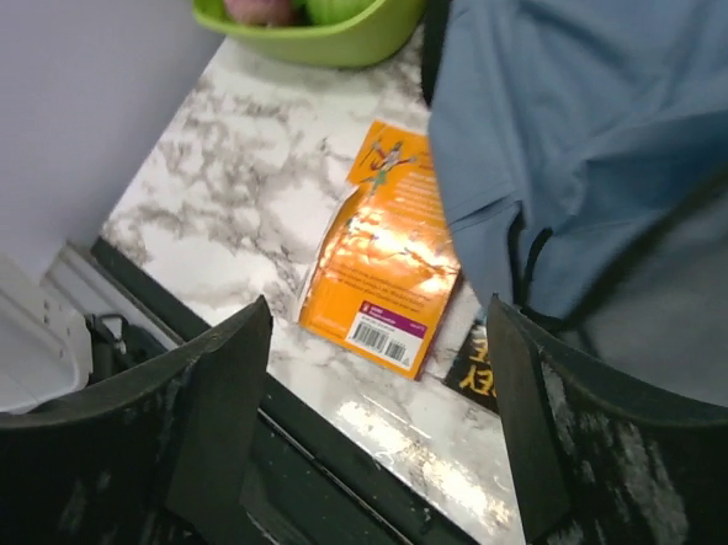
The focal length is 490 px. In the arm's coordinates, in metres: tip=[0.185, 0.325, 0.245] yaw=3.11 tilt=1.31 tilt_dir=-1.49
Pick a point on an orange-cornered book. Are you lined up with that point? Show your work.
Orange-cornered book: pixel (384, 273)
Spot straight below the gripper: (521, 398)
Error right in the image ≈ -0.095 m
Error up in the image ≈ 0.103 m
Image right, in the arm's axes = (cos(yaw), sin(yaw)) = (cos(3.11), sin(3.11)) = (-1.000, 0.032)
Image up, in the arm's axes = (-sin(yaw), cos(yaw)) = (-0.032, -1.000)
Move = error right × image right + error up × image up = -0.095 × (-1.000, 0.032) + 0.103 × (-0.032, -1.000) = (0.092, -0.106) m
New position = tip + move = (0.185, 0.325) + (0.092, -0.106) = (0.277, 0.219) m
Length of the move = √(0.092² + (-0.106)²) = 0.140 m
Lined up (within 0.02 m)? 0.140 ≥ 0.02, so no
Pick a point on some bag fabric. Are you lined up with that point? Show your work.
Bag fabric: pixel (611, 90)
Spot straight below the gripper: (521, 398)
Error right in the image ≈ 0.094 m
Error up in the image ≈ 0.177 m
Image right, in the arm's axes = (cos(yaw), sin(yaw)) = (cos(3.11), sin(3.11)) = (-1.000, 0.032)
Image up, in the arm's axes = (-sin(yaw), cos(yaw)) = (-0.032, -1.000)
Move = error right × image right + error up × image up = 0.094 × (-1.000, 0.032) + 0.177 × (-0.032, -1.000) = (-0.100, -0.174) m
New position = tip + move = (0.185, 0.325) + (-0.100, -0.174) = (0.085, 0.151) m
Length of the move = √((-0.100)² + (-0.174)²) = 0.201 m
Lined up (within 0.02 m)? 0.201 ≥ 0.02, so no
